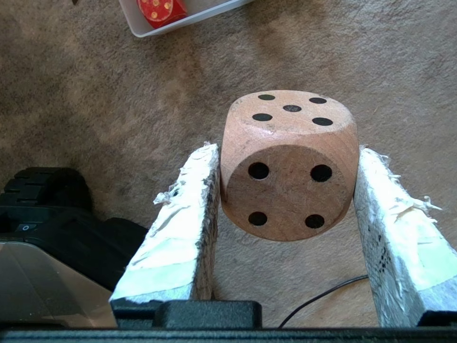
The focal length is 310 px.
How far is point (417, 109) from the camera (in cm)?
48.6
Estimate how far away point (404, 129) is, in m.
0.495
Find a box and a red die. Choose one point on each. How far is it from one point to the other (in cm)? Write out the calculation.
Box: at (141, 26), depth ≈ 40.0 cm
Red die: at (157, 13), depth ≈ 40.2 cm
Difference in the image plane ≈ 2.8 cm
Depth difference = 40.2 - 40.0 = 0.2 cm
Straight-line distance = √(difference in the image plane² + depth difference²) = √(2.8² + 0.2²) = 2.8 cm
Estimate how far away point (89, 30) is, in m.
0.459
